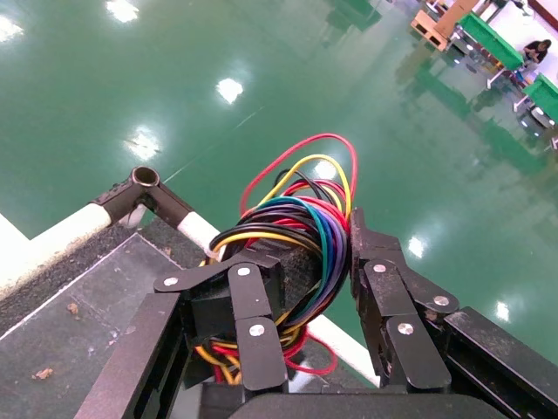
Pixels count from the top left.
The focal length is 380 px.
Which is farther out, the surface at [498, 18] or the surface at [441, 114]? -> Ranking the surface at [498, 18] and the surface at [441, 114] by depth, the farther comes out as the surface at [498, 18].
So how far away from us is the surface at [522, 316] in this picture? (Unit: m) No need to be exact. -> In camera coordinates, the surface at [522, 316] has a depth of 2.3 metres.
At what distance from the camera does the surface at [332, 103] appear? (Unit: m) No need to be exact. -> The z-distance from the camera to the surface at [332, 103] is 2.6 metres.
distance the surface at [246, 285] and the surface at [498, 18]
(Unit: m) No need to be exact. -> The distance of the surface at [246, 285] from the surface at [498, 18] is about 6.3 metres.
how far away is the surface at [441, 114] from the surface at [332, 103]
(Unit: m) No need to be exact. -> Measured in 3D, the distance from the surface at [332, 103] to the surface at [441, 114] is 1.4 metres.
Determine whether the surface at [44, 228] is located at a distance greater than 3 metres from the camera. -> no
From where this photo was taken, how far away is the surface at [440, 203]? (Unit: m) No need to be exact. -> The estimated depth of the surface at [440, 203] from the camera is 2.6 metres.
